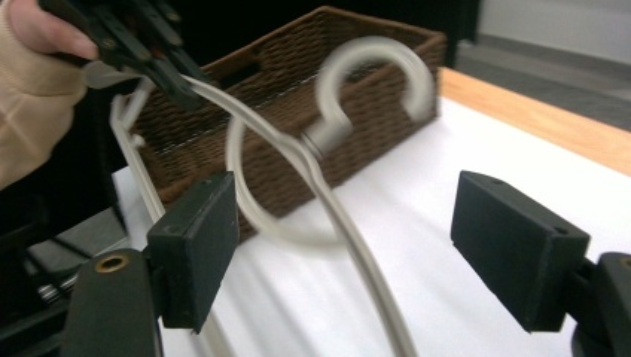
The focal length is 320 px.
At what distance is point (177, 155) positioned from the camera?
532mm

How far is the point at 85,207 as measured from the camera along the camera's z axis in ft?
3.95

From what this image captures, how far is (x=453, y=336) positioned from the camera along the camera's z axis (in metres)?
0.28

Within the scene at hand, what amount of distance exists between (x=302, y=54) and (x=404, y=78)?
0.26 m

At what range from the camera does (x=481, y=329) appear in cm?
27.6

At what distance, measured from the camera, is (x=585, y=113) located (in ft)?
4.25

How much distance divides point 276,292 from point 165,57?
0.24m

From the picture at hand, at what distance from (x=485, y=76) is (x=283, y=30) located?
55.60 inches

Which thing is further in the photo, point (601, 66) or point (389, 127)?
point (601, 66)

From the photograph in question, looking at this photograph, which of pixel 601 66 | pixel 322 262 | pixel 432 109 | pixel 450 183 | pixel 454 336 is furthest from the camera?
pixel 601 66

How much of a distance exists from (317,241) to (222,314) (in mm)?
125

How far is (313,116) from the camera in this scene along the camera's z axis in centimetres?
35.0

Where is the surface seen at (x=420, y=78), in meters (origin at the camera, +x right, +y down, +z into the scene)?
(0.132, -0.125, 0.403)

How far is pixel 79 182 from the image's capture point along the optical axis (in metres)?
1.14

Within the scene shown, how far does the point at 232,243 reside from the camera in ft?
0.31

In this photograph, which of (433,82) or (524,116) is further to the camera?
(524,116)

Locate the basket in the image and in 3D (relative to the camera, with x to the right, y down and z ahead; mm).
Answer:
(350, 29), at (59, -247, 533)

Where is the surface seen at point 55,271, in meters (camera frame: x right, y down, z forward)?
(-1.010, 0.364, 1.251)

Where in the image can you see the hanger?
[338, 216]
